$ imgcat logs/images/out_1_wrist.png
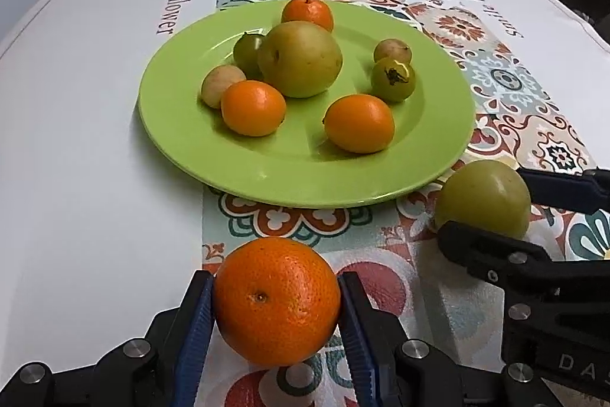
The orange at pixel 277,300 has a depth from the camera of 0.104m.
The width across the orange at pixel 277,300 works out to 0.040m.
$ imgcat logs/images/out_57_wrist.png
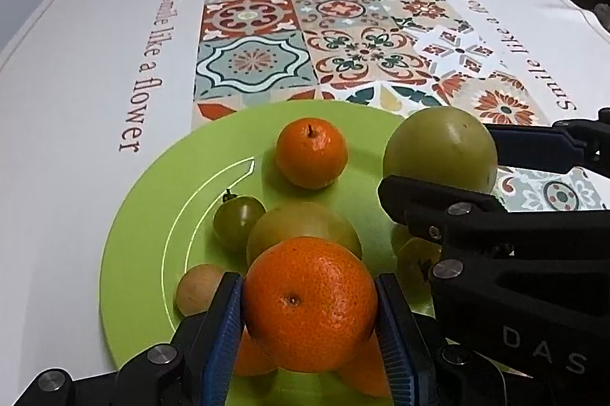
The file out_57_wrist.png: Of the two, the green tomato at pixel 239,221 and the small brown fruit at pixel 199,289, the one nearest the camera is the small brown fruit.
